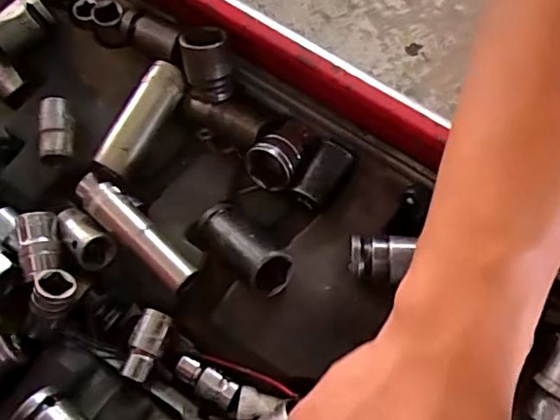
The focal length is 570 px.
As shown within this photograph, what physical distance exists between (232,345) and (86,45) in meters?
0.219

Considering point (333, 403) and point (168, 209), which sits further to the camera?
point (168, 209)

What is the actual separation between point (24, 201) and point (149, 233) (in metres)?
0.092

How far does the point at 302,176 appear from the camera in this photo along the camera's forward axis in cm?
33.8

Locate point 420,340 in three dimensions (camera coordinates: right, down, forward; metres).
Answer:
(0.056, 0.052, 0.228)

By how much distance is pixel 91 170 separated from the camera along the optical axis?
351mm

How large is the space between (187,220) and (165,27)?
4.72 inches

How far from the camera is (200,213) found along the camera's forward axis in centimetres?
33.8

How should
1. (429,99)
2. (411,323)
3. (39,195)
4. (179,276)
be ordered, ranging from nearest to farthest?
(411,323) < (179,276) < (39,195) < (429,99)

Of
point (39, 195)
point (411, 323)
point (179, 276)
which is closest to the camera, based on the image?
point (411, 323)

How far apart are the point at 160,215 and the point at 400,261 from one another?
0.142m

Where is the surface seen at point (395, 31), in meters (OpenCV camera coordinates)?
(0.239, -0.369, 1.182)

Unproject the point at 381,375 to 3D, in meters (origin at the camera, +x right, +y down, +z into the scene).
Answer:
(0.042, 0.068, 0.235)

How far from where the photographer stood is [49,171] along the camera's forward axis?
0.345 metres

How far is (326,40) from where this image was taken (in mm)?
1168

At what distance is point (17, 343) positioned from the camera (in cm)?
31.3

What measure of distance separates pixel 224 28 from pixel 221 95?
0.131 feet

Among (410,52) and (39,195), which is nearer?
(39,195)

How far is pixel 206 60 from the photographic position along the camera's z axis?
335 millimetres

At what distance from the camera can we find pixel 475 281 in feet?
0.720

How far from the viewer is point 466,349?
0.218m

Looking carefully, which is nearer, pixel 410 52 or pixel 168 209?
pixel 168 209

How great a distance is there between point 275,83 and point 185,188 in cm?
8.7
